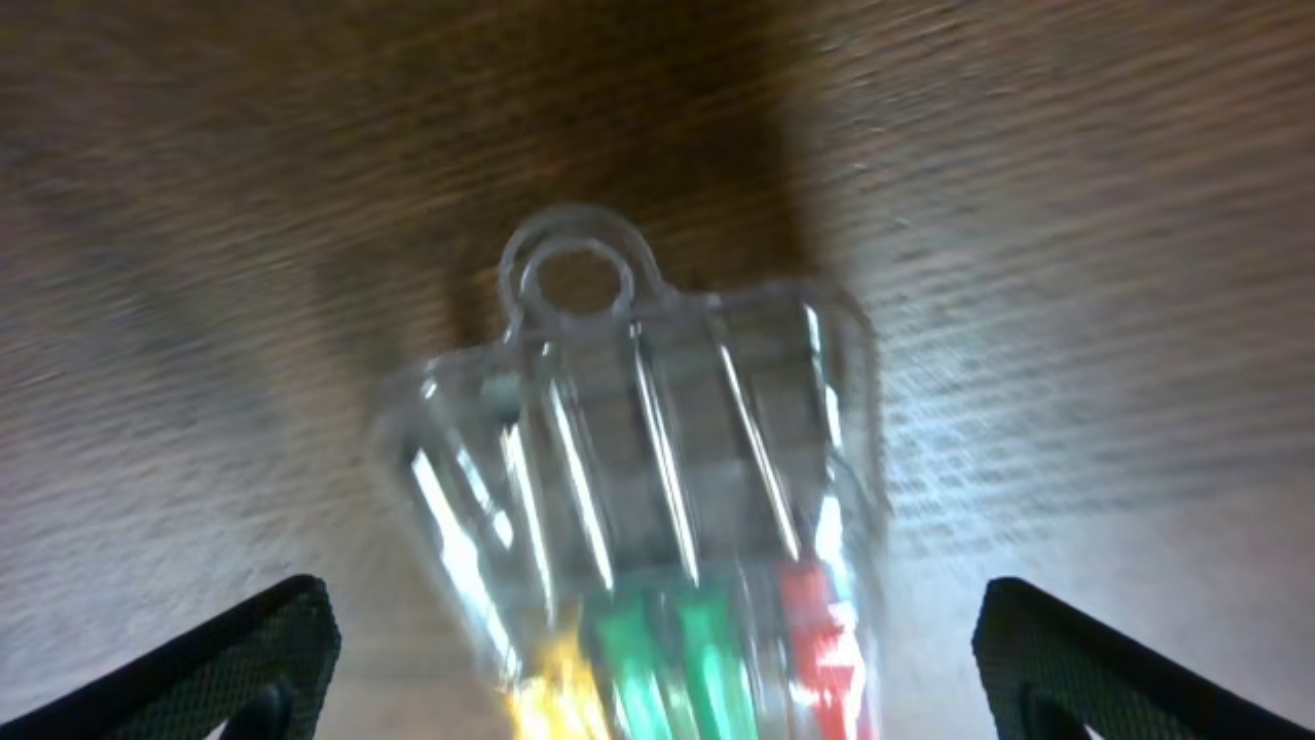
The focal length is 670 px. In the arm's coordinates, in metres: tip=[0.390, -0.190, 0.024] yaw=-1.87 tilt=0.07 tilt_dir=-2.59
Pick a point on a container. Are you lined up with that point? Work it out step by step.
Container: pixel (627, 453)
Spot straight below the gripper: (643, 481)
Gap right in the picture: about -0.002 m
Gap up in the picture: about 0.007 m
Picture right, in the arm's axes = (cos(yaw), sin(yaw)) = (cos(-1.87), sin(-1.87)) = (-0.295, -0.956)
Picture up, in the arm's axes = (-sin(yaw), cos(yaw)) = (0.956, -0.295)
Move = gap right * picture right + gap up * picture up = -0.002 * (-0.295, -0.956) + 0.007 * (0.956, -0.295) = (0.007, 0.000) m
New position = tip + move = (0.390, -0.190) + (0.007, 0.000) = (0.397, -0.190) m
Length of the move = sqrt(0.007^2 + 0.000^2) = 0.007 m
Lined up (within 0.02 m)? 0.007 < 0.02, so yes
